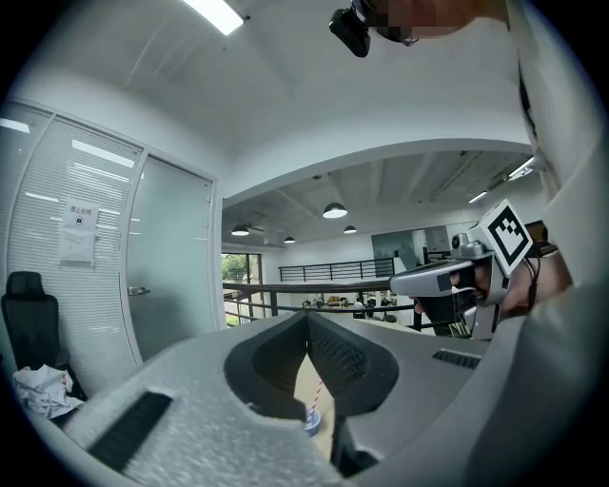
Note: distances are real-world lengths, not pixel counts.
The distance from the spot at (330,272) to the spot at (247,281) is 13.3 ft.
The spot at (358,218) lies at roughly 21.6 ft from the camera.
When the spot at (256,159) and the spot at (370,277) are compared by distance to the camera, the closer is the spot at (256,159).
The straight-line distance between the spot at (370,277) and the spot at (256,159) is 21.8 ft.
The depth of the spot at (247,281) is 21.2 ft.
